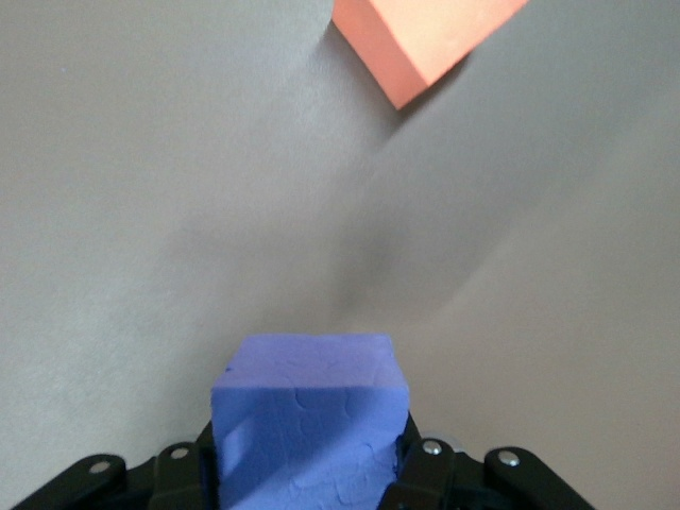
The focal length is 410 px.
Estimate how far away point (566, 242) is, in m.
0.263
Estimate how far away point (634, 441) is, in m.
0.299
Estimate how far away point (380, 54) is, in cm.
20.2
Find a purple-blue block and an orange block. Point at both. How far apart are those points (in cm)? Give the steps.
Purple-blue block: pixel (310, 409), depth ≈ 11.8 cm
Orange block: pixel (409, 41), depth ≈ 17.6 cm
Gap across the image ≈ 14.2 cm
Depth gap = 17.6 - 11.8 = 5.8 cm
Straight-line distance = √(gap across the image² + depth gap²) = √(14.2² + 5.8²) = 15.3 cm
